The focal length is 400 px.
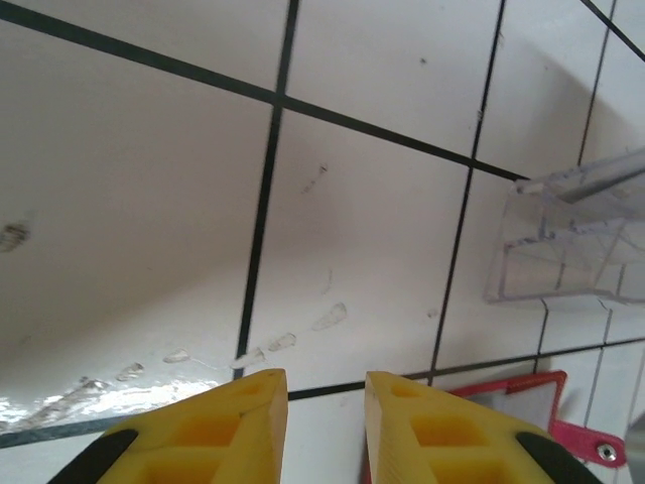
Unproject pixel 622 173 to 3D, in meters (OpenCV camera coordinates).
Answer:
(0.129, -0.030, 0.169)

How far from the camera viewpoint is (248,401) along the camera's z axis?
7.3 centimetres

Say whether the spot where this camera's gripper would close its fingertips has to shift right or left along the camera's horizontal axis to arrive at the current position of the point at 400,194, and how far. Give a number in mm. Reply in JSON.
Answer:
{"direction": "right", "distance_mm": 30}

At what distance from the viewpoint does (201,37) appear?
108 mm

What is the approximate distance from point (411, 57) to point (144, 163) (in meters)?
0.105

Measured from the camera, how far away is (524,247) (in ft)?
0.697

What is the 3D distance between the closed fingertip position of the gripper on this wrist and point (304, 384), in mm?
57

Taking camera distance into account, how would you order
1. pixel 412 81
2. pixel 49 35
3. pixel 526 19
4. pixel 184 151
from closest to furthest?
1. pixel 49 35
2. pixel 184 151
3. pixel 412 81
4. pixel 526 19

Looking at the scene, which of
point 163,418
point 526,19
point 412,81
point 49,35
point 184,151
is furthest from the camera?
point 526,19

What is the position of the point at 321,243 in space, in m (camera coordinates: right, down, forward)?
(0.000, 0.000, 0.141)

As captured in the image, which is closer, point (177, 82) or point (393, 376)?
point (393, 376)

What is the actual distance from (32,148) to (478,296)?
0.617 ft

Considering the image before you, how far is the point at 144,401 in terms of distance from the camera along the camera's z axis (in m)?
0.116

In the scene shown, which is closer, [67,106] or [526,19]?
[67,106]

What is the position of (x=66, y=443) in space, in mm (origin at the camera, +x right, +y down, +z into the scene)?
(-68, 53, 106)

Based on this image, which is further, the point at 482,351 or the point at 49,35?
the point at 482,351

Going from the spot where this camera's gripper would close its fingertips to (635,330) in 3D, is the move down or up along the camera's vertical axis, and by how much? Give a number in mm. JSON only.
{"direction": "down", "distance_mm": 39}

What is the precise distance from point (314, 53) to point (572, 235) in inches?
5.54

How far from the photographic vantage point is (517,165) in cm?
20.0

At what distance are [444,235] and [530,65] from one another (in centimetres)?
9.7

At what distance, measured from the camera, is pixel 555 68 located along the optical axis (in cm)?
20.5

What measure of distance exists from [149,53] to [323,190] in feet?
0.213

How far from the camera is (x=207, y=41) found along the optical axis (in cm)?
10.9

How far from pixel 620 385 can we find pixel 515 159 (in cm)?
26.8

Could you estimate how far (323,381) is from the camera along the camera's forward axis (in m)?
0.152

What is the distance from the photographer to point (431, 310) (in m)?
0.181

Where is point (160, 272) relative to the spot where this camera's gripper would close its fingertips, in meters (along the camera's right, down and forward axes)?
(-0.047, -0.026, 0.018)
